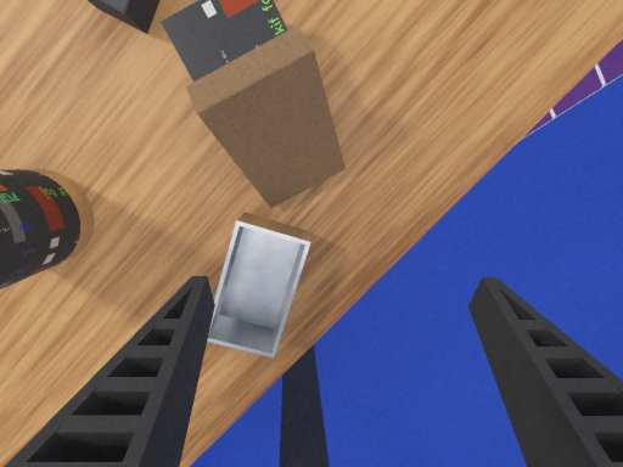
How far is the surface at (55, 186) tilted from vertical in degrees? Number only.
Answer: 1
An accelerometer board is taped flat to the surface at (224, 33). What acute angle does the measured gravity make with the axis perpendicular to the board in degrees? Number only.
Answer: 0
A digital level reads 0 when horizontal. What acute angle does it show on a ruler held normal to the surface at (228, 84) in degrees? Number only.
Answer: 53
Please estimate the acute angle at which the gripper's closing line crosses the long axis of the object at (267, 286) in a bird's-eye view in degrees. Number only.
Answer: 73
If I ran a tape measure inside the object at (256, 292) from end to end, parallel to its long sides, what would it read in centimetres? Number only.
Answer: 7
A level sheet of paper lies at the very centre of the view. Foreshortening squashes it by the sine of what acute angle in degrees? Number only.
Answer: 78
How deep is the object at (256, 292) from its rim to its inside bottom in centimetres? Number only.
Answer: 3
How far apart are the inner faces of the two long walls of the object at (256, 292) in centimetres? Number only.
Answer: 4
